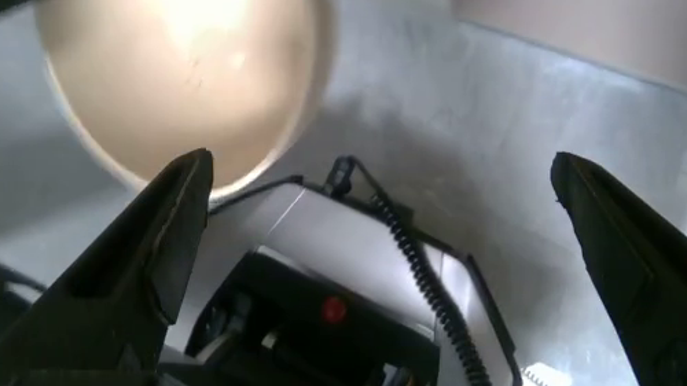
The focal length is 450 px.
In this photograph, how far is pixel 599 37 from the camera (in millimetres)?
519

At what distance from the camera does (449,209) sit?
720 mm

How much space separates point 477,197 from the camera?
70.8 centimetres

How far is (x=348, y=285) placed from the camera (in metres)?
0.529

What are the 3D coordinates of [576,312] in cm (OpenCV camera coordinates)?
(34.5, 17.7, 66.9)

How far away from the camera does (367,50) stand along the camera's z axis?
0.743 m

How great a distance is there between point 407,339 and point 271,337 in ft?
0.588

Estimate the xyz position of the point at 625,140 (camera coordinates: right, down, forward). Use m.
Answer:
(0.411, -0.076, 0.645)

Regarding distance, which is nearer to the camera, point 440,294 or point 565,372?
point 440,294

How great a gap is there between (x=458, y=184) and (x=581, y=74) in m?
0.245

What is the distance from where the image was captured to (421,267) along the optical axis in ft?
1.617

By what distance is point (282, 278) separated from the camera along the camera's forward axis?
557 mm

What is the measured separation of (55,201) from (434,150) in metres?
0.600

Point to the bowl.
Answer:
(190, 52)

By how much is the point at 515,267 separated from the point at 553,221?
89 mm

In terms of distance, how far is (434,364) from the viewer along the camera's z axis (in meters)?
0.507

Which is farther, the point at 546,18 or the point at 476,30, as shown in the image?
the point at 476,30
